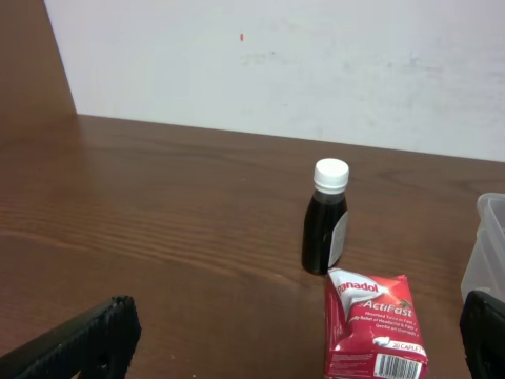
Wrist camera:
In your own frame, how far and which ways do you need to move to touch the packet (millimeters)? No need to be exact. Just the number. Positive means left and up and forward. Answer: (-59, -127, 96)
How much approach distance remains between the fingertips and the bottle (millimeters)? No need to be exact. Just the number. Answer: 196
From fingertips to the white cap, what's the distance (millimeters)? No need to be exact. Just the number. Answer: 209
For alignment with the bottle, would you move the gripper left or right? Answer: right
